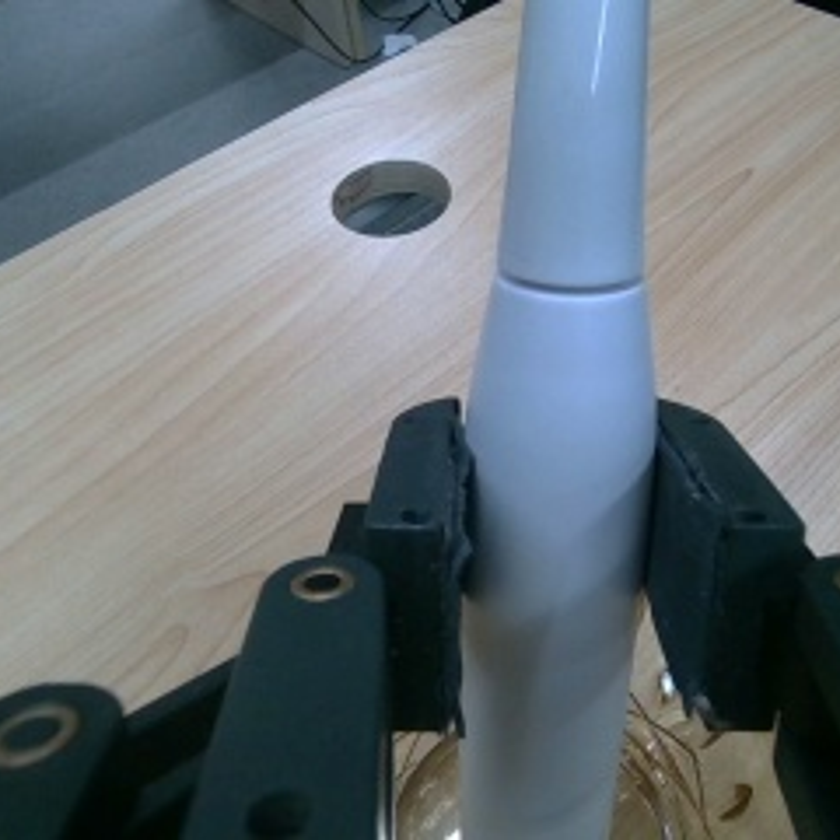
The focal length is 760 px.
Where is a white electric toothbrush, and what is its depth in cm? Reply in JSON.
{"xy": [561, 400], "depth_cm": 8.6}
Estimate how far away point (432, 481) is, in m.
0.083
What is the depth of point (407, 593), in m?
0.076
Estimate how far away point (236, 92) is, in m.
1.430
